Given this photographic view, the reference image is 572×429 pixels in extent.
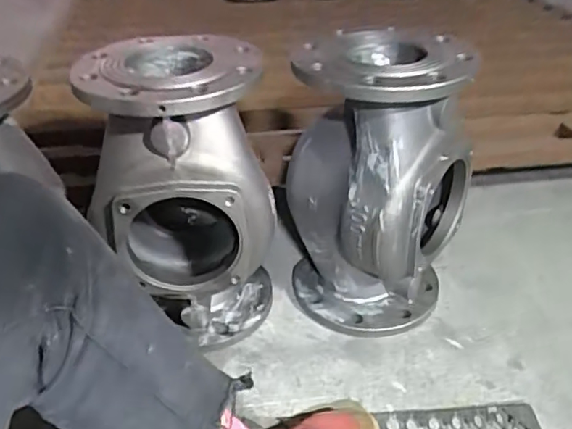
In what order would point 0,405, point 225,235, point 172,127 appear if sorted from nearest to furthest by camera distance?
point 0,405 → point 172,127 → point 225,235

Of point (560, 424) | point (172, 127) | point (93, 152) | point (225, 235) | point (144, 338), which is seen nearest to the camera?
point (144, 338)

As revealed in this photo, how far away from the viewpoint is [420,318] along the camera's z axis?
2.616ft

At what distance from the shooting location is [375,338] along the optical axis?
785mm

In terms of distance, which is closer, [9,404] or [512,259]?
[9,404]

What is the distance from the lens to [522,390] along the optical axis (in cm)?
70.8

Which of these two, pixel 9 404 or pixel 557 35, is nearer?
pixel 9 404

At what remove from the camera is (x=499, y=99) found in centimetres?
101.2

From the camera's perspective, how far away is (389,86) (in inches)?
22.69

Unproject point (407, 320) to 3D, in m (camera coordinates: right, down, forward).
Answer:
(0.169, 0.148, 0.793)

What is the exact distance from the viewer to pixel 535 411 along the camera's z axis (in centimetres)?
67.0

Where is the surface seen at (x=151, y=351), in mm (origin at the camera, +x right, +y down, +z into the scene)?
(-97, 99, 412)

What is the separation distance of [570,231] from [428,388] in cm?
40.5

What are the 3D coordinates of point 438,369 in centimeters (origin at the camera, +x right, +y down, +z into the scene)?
(19.8, 20.2, 73.9)

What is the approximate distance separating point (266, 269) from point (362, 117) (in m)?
0.359

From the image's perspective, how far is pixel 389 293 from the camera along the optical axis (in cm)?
81.2

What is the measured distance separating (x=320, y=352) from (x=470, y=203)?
0.406 metres

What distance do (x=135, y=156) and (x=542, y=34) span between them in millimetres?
1037

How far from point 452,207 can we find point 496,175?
0.390 m

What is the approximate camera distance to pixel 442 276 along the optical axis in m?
0.866

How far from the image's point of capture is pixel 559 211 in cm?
96.9

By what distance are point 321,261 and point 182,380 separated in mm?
387

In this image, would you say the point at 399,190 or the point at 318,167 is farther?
the point at 318,167
